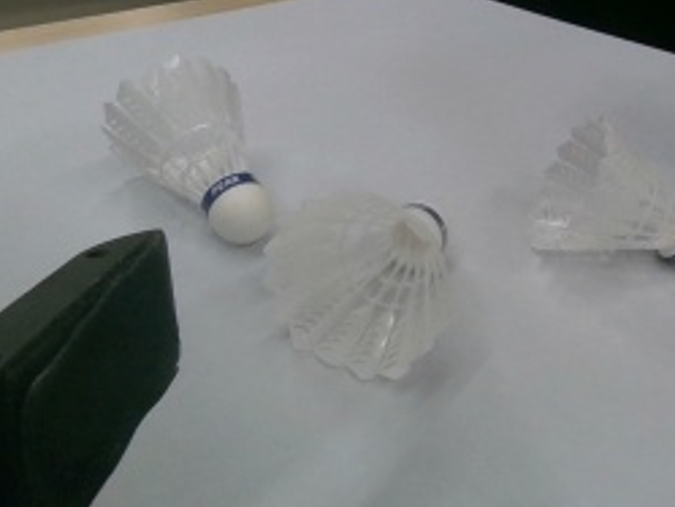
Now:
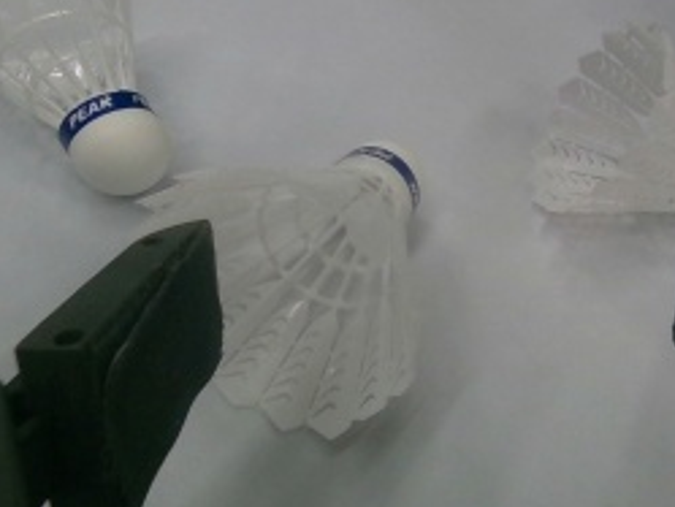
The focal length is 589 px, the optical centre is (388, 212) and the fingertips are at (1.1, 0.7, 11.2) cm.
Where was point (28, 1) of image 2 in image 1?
[189, 118]
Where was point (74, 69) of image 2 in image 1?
[214, 159]
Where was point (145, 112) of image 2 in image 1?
[258, 186]
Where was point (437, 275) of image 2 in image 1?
[464, 293]
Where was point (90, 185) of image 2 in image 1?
[220, 237]
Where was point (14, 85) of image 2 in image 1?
[175, 172]
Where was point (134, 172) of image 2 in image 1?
[249, 227]
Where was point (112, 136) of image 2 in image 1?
[237, 202]
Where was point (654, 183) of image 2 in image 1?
[616, 227]
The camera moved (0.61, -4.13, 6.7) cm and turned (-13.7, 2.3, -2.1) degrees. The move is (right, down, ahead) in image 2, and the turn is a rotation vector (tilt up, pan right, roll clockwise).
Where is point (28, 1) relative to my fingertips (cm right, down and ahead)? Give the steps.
In image 1: (189, 118)
Lens distortion: small
With the camera's turn undone = (189, 118) rotated by (13.7, -2.3, 2.1) degrees = (153, -47)
Shift in x = 153 − 28 = 125 px
Pixels from centre = 153 − 388 = -235 px
Depth = (focal length × move right − pixels from centre × move ahead) ÷ shift = (589 × 0.61 − (-235) × 6.7) ÷ 125 = (359.29 − (-1574.5)) ÷ 125 = 1933.79 ÷ 125 = 15.5 cm
Right of the camera = (x − centre x) × depth ÷ focal length = (28 − 388) × 15.5 ÷ 589 = -9.5 cm
Down from the camera = (y − centre y) × depth ÷ focal length = (1 − 212) × 15.5 ÷ 589 = -5.6 cm
Offset = (right, down, depth) − fingertips = (-9.5, -5.6, 15.5) − (1.1, 0.7, 11.2) = (-10.6, -6.3, 4.3) cm
Is that point where the fingertips would close? no
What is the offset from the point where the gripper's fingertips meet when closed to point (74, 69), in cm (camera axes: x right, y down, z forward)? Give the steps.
In image 1: (214, 159)
Lens distortion: small
With the camera's turn undone = (214, 159) rotated by (13.7, -2.3, 2.1) degrees = (183, 2)
Shift in x = 183 − 74 = 109 px
Pixels from centre = 183 − 388 = -205 px
Depth = (focal length × move right − pixels from centre × move ahead) ÷ shift = (589 × 0.61 − (-205) × 6.7) ÷ 109 = (359.29 − (-1373.5)) ÷ 109 = 1732.79 ÷ 109 = 15.9 cm
Right of the camera = (x − centre x) × depth ÷ focal length = (74 − 388) × 15.9 ÷ 589 = -8.5 cm
Down from the camera = (y − centre y) × depth ÷ focal length = (69 − 212) × 15.9 ÷ 589 = -3.9 cm
Offset = (right, down, depth) − fingertips = (-8.5, -3.9, 15.9) − (1.1, 0.7, 11.2) = (-9.6, -4.6, 4.7) cm
Is that point where the fingertips would close? no
